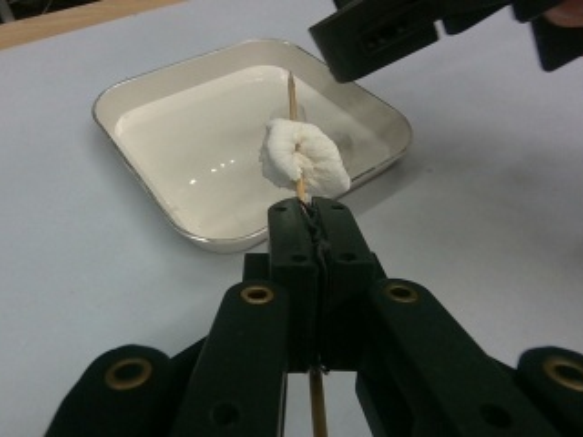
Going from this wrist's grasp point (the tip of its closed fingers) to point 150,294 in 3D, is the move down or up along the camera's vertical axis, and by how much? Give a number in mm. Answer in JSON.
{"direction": "down", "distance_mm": 27}

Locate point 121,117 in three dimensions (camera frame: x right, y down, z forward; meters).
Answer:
(-0.110, -0.065, 0.247)

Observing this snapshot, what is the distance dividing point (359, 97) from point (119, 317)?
191mm

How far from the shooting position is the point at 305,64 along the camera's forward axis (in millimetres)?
283

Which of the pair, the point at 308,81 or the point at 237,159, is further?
the point at 308,81

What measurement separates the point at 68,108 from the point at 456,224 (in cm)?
25.4

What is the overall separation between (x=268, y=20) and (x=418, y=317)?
0.347 meters

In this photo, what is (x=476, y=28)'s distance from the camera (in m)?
0.362

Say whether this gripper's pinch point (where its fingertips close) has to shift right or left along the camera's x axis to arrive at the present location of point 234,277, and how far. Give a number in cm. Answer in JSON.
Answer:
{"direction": "left", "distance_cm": 2.9}

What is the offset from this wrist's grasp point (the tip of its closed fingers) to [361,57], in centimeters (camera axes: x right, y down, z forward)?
(2.2, -6.4, 2.7)

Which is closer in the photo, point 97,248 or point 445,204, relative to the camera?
point 97,248

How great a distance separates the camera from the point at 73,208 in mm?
203

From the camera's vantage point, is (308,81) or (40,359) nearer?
(40,359)

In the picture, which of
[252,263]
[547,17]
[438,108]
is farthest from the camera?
[438,108]

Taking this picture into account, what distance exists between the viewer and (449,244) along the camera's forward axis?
0.670ft

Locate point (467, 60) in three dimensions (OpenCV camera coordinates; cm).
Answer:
(14.0, -12.6, 32.4)

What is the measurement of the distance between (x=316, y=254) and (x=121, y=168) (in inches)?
7.09

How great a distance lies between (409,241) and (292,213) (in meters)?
0.124

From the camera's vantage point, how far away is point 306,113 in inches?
10.39

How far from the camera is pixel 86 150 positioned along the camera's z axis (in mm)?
232

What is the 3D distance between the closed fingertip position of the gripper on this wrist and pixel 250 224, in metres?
0.092

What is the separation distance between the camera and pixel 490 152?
253mm

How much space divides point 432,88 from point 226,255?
205 mm

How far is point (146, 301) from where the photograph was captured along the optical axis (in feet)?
0.565

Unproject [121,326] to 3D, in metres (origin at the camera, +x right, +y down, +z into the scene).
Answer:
(-0.073, 0.046, 0.164)

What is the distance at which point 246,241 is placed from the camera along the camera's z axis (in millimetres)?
179

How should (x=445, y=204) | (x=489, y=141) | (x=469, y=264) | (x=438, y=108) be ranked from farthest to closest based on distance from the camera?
(x=438, y=108)
(x=489, y=141)
(x=445, y=204)
(x=469, y=264)
